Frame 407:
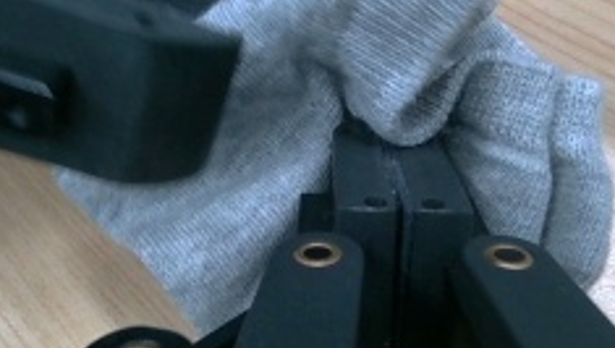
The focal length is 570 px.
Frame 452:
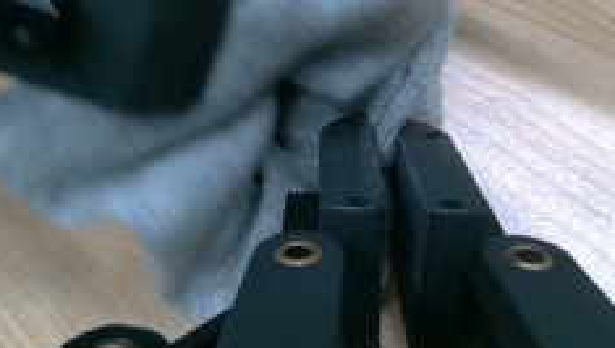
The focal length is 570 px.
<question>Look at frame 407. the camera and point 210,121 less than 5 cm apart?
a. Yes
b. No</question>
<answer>b</answer>
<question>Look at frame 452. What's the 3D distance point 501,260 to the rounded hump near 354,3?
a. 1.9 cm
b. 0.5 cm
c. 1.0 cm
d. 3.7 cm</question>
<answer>d</answer>
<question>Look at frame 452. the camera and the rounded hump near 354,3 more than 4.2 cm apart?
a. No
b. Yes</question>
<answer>b</answer>
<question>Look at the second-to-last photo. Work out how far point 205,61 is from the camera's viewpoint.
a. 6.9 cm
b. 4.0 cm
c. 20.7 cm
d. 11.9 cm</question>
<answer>a</answer>
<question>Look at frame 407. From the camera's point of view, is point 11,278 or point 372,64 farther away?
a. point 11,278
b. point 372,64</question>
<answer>a</answer>
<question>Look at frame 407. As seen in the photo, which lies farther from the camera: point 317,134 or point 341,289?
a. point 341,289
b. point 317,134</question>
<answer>b</answer>
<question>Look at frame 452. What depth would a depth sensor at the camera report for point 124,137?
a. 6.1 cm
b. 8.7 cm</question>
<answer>b</answer>
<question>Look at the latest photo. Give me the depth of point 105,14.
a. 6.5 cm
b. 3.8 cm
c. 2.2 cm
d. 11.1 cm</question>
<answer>a</answer>
